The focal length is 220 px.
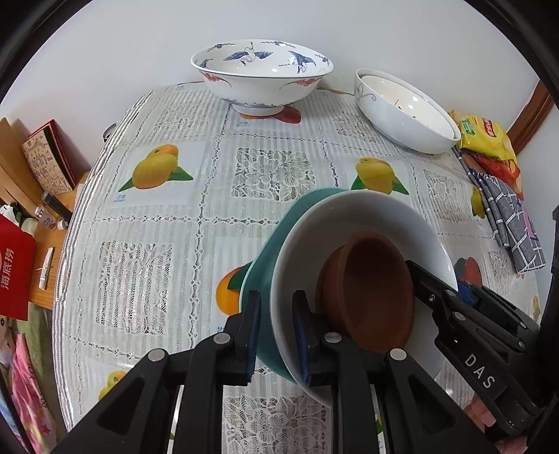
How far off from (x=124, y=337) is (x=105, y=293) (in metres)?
0.04

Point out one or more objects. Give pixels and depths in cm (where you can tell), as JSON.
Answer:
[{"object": "brown dish", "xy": [367, 293], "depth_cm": 12.0}, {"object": "red bag", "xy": [14, 265]}, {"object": "teal plate", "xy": [276, 241]}, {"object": "checked grey cloth", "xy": [514, 224]}, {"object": "blue-crane patterned bowl", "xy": [260, 75]}, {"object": "white bowl", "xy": [353, 224], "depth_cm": 12.8}]

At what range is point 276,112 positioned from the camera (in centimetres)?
25.3

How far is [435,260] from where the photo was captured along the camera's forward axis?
0.12 metres

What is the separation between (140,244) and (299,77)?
8.60 inches

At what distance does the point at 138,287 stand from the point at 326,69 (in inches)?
12.20

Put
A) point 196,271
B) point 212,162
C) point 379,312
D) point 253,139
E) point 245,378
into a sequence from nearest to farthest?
point 245,378, point 379,312, point 196,271, point 212,162, point 253,139

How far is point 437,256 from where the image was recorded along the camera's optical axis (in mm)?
114

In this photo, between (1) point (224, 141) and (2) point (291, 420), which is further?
(1) point (224, 141)

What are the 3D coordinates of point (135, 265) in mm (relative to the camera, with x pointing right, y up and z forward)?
(-121, -19, 156)

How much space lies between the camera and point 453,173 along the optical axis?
0.27 metres

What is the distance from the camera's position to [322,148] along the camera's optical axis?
232 millimetres

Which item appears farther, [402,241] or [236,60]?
[236,60]

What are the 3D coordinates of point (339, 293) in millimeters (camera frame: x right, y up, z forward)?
(28, -22, 90)

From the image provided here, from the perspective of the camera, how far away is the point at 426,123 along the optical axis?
274 mm

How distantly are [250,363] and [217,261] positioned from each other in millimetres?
107

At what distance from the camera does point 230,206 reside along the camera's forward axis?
0.19 meters

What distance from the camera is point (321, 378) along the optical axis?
6.6 cm
